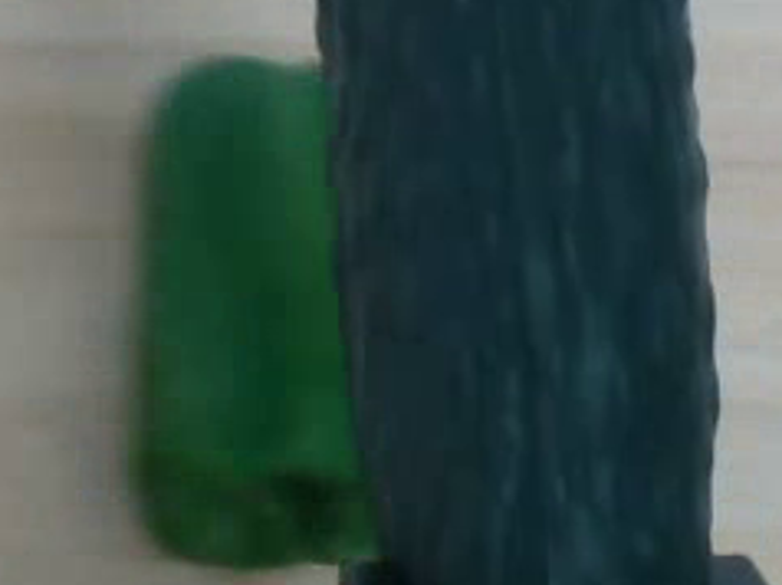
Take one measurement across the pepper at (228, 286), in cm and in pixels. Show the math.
True span ≈ 8.4 cm
Edges: (204, 59), (258, 569)
Span in pixels = √((258 - 204)² + (569 - 59)²) = 513 px
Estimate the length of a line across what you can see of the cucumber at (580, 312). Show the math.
True span ≈ 3.4 cm
Edges: (341, 331), (712, 303)
Span in pixels = √((712 - 341)² + (331 - 303)²) = 372 px
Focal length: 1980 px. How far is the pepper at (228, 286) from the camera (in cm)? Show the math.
Distance from the camera = focal length × true span / span in pixels = 1980 × 8.4 / 513 = 32.4 cm
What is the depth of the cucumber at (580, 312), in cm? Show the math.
Distance from the camera = focal length × true span / span in pixels = 1980 × 3.4 / 372 = 18.1 cm
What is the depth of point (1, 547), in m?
0.35
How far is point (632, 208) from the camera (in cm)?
17.6
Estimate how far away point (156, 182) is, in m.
0.32
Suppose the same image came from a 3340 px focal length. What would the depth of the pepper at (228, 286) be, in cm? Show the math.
Distance from the camera = focal length × true span / span in pixels = 3340 × 8.4 / 513 = 54.7 cm
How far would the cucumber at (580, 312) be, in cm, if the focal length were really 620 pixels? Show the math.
Distance from the camera = focal length × true span / span in pixels = 620 × 3.4 / 372 = 5.7 cm
